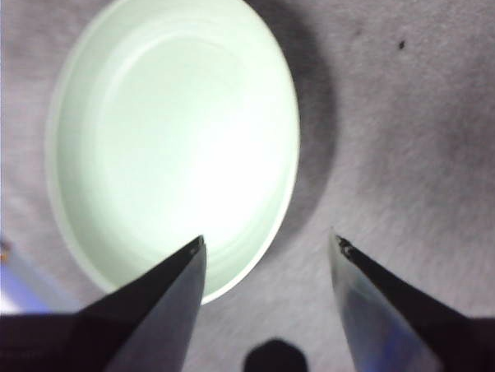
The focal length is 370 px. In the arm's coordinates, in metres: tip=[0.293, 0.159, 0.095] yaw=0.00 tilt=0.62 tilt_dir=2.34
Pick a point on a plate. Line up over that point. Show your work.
Plate: pixel (173, 143)
Going straight down, the gripper lands at: (343, 237)
Gap right in the picture ≈ -0.115 m
Gap up in the picture ≈ 0.057 m
Picture right, in the arm's axes = (cos(yaw), sin(yaw)) = (cos(0.00), sin(0.00)) = (1.000, 0.000)
Picture up, in the arm's axes = (-sin(yaw), cos(yaw)) = (0.000, 1.000)
Move = gap right × picture right + gap up × picture up = -0.115 × (1.000, 0.000) + 0.057 × (0.000, 1.000) = (-0.115, 0.057) m
Target = tip + move = (0.293, 0.159) + (-0.115, 0.057) = (0.178, 0.216) m
Distance to move = √((-0.115)² + 0.057²) = 0.128 m
Lined up to begin with (within 0.02 m)? 0.128 ≥ 0.02, so no
